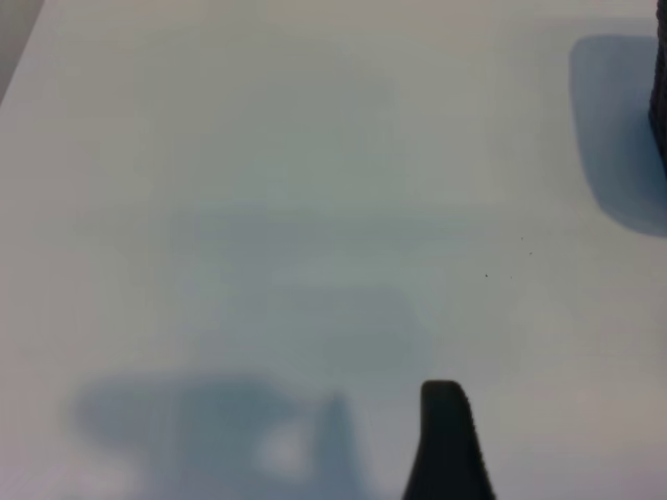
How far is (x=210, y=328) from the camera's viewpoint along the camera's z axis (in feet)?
1.01

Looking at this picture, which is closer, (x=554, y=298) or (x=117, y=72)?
(x=554, y=298)

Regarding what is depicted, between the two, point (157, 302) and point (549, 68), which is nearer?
point (157, 302)

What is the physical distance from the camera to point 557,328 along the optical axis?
1.028 ft

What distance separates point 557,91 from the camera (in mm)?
414

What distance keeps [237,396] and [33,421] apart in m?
0.10

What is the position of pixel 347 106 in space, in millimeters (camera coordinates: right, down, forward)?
(6, -96, 400)

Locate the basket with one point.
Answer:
(659, 94)

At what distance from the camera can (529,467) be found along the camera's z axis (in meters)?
0.27

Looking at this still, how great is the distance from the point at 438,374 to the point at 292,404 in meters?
0.08

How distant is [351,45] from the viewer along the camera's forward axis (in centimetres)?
43.4

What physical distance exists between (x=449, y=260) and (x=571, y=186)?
106 millimetres

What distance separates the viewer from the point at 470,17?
18.02 inches

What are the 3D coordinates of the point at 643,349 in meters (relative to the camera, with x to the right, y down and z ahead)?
(0.172, 0.064, 0.309)

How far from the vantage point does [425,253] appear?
0.34 meters

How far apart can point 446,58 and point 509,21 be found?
7.4cm

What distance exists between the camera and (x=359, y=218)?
34.9cm

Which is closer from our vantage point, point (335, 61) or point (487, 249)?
point (487, 249)
